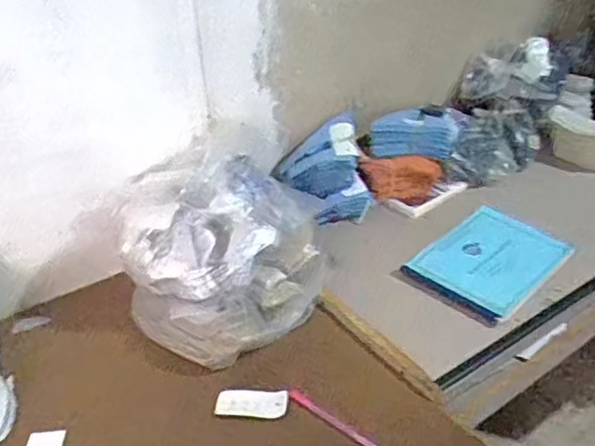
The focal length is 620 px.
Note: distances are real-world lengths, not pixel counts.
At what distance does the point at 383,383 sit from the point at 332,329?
12.3 centimetres

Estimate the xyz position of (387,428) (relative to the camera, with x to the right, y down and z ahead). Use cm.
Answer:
(13.7, 31.2, 93.7)

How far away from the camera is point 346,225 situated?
49.92 inches

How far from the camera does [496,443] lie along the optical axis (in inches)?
67.96

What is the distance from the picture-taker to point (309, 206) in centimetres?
124.6

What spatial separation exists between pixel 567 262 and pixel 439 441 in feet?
1.502

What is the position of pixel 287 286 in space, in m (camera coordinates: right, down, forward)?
(-0.017, 0.109, 1.059)

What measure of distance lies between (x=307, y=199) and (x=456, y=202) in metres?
0.337

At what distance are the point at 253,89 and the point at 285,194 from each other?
9.94 inches

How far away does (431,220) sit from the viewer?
1.321m

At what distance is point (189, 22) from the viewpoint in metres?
1.131

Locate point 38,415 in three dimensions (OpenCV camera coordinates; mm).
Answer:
(-381, 283, 931)

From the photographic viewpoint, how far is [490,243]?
46.92 inches

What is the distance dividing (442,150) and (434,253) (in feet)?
1.022

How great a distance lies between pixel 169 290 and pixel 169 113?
1.240ft

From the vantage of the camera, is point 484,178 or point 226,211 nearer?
point 226,211

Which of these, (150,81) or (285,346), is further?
(150,81)

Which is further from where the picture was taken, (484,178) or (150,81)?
(484,178)

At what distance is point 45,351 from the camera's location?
1.037 metres

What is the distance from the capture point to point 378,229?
129.0 centimetres

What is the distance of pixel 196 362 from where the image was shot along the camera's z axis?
39.77 inches

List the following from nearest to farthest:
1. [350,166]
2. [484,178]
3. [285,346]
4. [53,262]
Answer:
1. [285,346]
2. [53,262]
3. [350,166]
4. [484,178]

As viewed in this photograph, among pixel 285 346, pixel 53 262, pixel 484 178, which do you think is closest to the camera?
pixel 285 346
